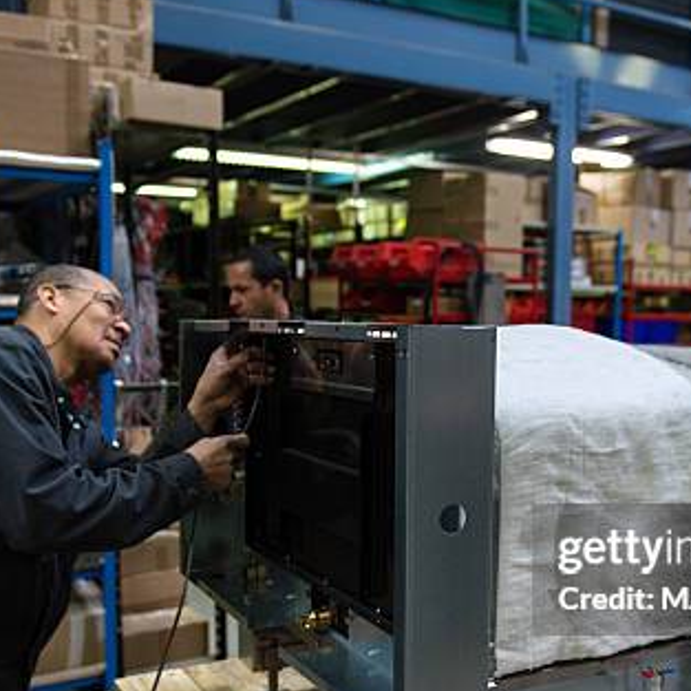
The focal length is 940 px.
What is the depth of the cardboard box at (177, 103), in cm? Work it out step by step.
Opposite edges: (119, 96), (224, 111)
Actual span ≈ 37.2 cm
Apparent span = √((224 - 119)² + (111 - 96)²) = 106 px
Distance from the camera = focal length × actual span / apparent span = 940 × 37.2 / 106 = 329.9 cm
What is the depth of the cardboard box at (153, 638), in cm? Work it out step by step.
Opposite edges: (120, 646), (209, 632)
Actual span ≈ 34.6 cm
Apparent span = √((209 - 120)² + (646 - 632)²) = 90 px
Distance from the camera = focal length × actual span / apparent span = 940 × 34.6 / 90 = 361.4 cm
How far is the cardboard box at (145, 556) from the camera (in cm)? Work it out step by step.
Opposite edges: (118, 559), (180, 547)
Actual span ≈ 24.3 cm
Apparent span = √((180 - 118)² + (559 - 547)²) = 63 px
Distance from the camera = focal length × actual span / apparent span = 940 × 24.3 / 63 = 362.6 cm
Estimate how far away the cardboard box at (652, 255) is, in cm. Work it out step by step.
Opposite edges: (628, 252), (672, 253)
Actual span ≈ 34.7 cm
Apparent span = √((672 - 628)² + (253 - 252)²) = 44 px
Distance from the camera = focal length × actual span / apparent span = 940 × 34.7 / 44 = 741.3 cm
